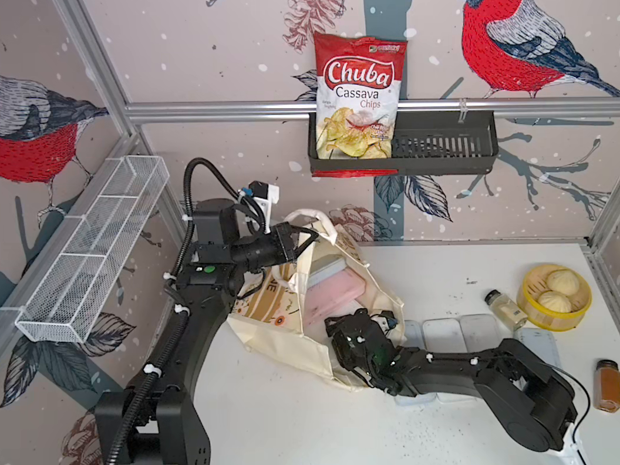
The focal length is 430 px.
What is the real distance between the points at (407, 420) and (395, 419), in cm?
2.5
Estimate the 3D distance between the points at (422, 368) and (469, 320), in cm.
38.3
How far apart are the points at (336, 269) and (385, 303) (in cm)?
15.8
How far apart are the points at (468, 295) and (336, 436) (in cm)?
49.4
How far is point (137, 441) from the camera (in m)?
0.476
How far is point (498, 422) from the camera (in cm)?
57.2
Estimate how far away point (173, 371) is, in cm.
47.9
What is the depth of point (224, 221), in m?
0.649
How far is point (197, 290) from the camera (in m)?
0.588
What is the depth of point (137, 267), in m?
1.030
